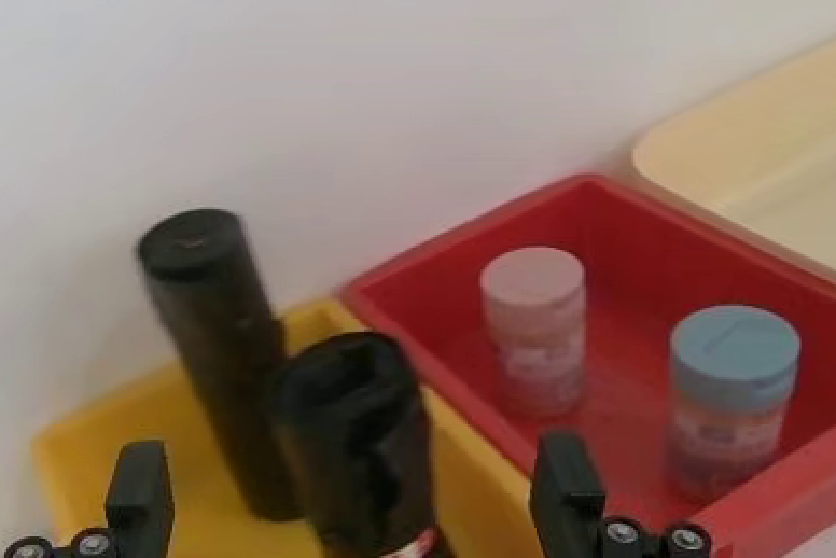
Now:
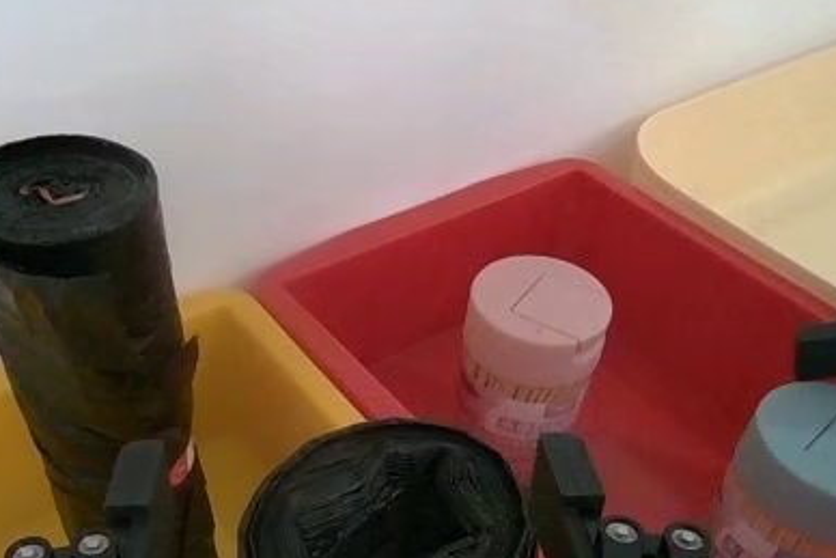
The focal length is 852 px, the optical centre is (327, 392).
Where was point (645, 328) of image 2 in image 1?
[655, 294]
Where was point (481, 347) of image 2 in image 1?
[495, 315]
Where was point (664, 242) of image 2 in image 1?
[654, 225]
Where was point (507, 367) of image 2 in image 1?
[513, 325]
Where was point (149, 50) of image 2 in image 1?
[247, 152]
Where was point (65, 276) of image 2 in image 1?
[199, 284]
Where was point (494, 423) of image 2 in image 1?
[516, 369]
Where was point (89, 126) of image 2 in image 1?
[216, 202]
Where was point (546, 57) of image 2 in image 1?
[543, 102]
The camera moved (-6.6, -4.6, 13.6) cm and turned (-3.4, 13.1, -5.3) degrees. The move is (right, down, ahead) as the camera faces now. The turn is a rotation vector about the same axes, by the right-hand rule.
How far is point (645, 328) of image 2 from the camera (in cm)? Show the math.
In image 1: (655, 294)
Lens distortion: small
Corrected for the turn = (655, 294) rotated by (3.4, -13.1, 5.3) degrees = (457, 270)
Disparity in x = 457 - 645 = -188 px
Pixels from centre = 457 - 327 = 130 px
Depth = (focal length * move right - pixels from centre * move ahead) / disparity = (852 * (-6.6) - 130 * 13.6) / (-188) = (-5623.2 - 1768) / (-188) = -7391.2 / (-188) = 39.3 cm
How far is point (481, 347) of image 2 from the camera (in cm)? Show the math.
In image 1: (495, 315)
Lens distortion: small
Corrected for the turn = (495, 315) rotated by (3.4, -13.1, 5.3) degrees = (307, 272)
Disparity in x = 307 - 481 = -174 px
Pixels from centre = 307 - 327 = -20 px
Depth = (focal length * move right - pixels from centre * move ahead) / disparity = (852 * (-6.6) - (-20) * 13.6) / (-174) = (-5623.2 - (-272)) / (-174) = -5351.2 / (-174) = 30.8 cm
